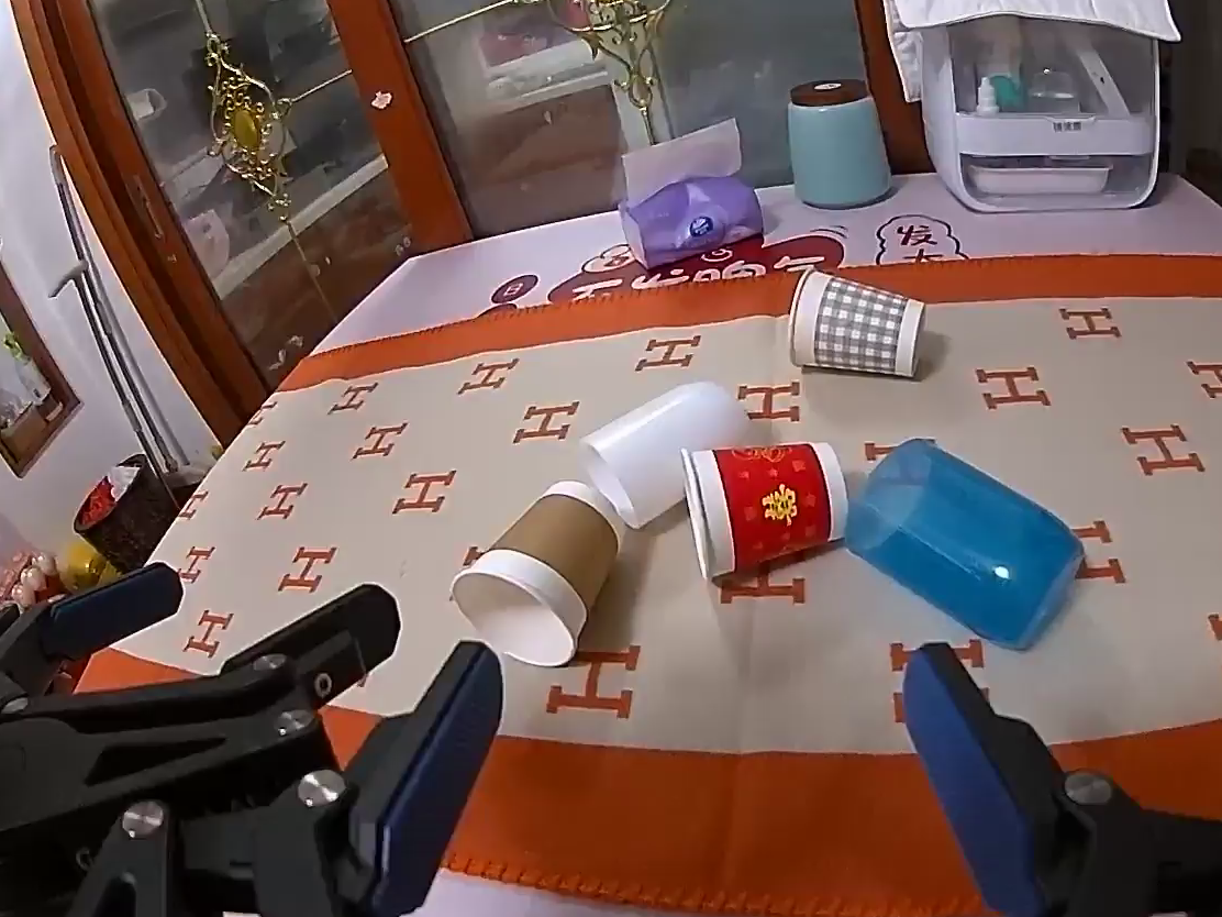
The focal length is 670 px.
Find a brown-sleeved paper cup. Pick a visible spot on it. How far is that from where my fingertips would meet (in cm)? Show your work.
Where the fingertips would meet: pixel (707, 658), depth ~ 12.9 cm
Brown-sleeved paper cup: pixel (525, 620), depth ~ 35.8 cm
Ahead = object depth - fingertip depth = 35.8 - 12.9 = 22.9 cm
Right of the fingertips ~ -9.9 cm
Down from the fingertips ~ 4.6 cm
Distance = sqrt(ahead**2 + right**2 + down**2) = sqrt(22.9**2 + (-9.9)**2 + 4.6**2) = 25.4 cm
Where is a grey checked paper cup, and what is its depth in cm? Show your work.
Location: (843, 322)
Edges: (790, 316), (918, 332)
Apparent size = sqrt((918 - 790)**2 + (332 - 316)**2) = 129 px
Actual size ~ 8.7 cm
Distance = focal length * actual size / apparent size = 670 * 8.7 / 129 = 45.2 cm
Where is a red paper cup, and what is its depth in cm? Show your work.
Location: (757, 506)
Edges: (761, 448), (772, 558)
Apparent size = sqrt((772 - 761)**2 + (558 - 448)**2) = 111 px
Actual size ~ 5.6 cm
Distance = focal length * actual size / apparent size = 670 * 5.6 / 111 = 33.8 cm
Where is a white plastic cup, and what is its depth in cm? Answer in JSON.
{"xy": [630, 456], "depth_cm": 37.4}
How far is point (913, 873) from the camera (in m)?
0.226
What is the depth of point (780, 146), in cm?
81.0
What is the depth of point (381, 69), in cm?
73.1
